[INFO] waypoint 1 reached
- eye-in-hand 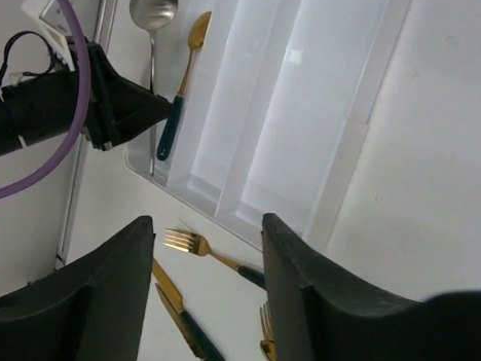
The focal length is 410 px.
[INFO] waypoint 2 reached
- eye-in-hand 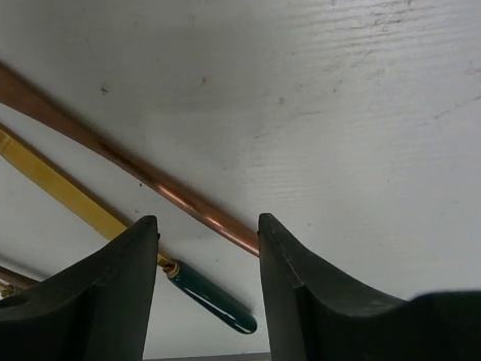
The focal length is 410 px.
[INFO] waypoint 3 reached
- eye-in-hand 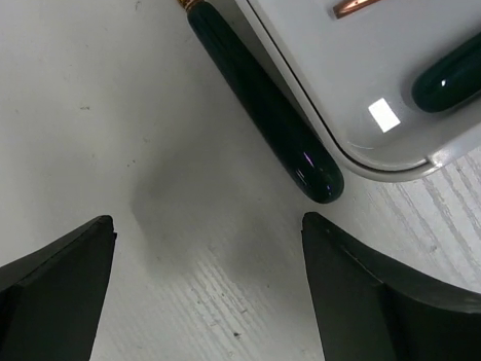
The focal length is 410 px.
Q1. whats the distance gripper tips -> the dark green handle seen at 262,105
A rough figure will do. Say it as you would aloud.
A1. five centimetres

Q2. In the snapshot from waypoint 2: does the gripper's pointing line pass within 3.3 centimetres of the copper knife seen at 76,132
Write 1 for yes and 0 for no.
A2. 0

